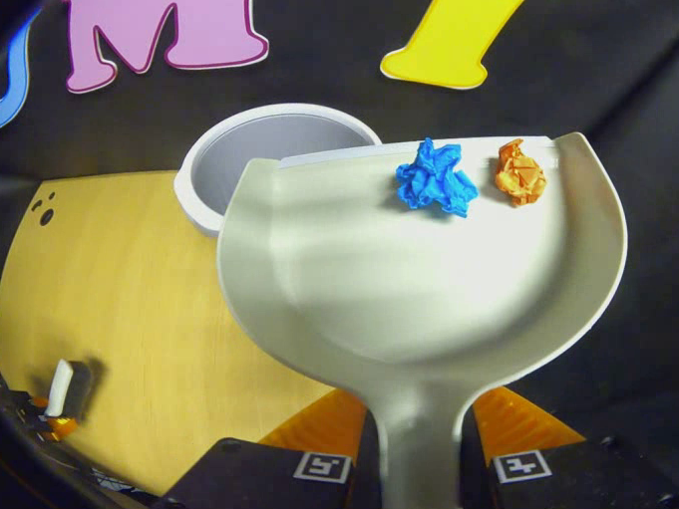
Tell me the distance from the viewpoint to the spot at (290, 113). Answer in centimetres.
39.9 centimetres

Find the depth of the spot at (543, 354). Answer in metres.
0.103 metres

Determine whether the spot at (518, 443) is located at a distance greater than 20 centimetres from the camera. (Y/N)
N

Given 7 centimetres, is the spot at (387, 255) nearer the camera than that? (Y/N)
N

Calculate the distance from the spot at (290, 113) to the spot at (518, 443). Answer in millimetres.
453 millimetres

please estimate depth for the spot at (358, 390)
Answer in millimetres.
116 millimetres

